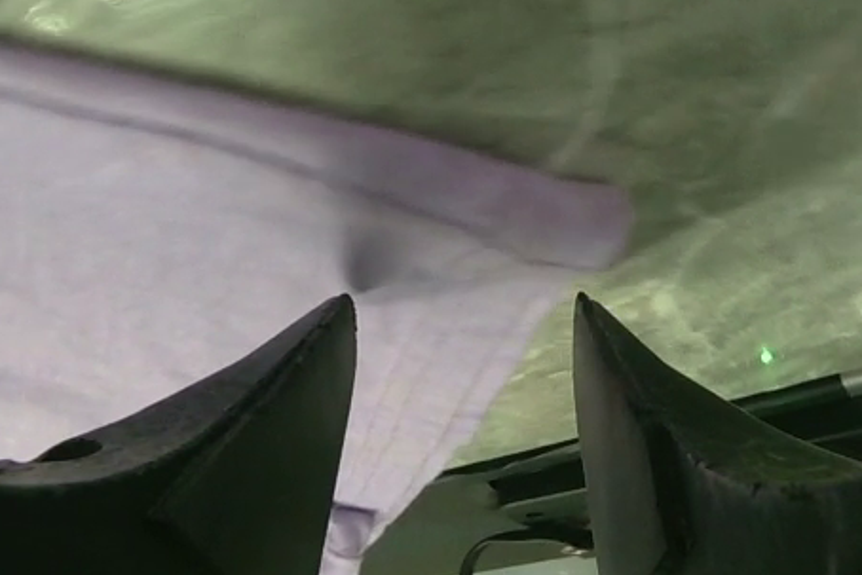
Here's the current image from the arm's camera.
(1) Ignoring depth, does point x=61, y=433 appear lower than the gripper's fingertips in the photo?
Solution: yes
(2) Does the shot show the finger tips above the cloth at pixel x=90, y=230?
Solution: no
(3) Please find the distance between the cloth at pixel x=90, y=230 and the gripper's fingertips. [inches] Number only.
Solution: 2.8
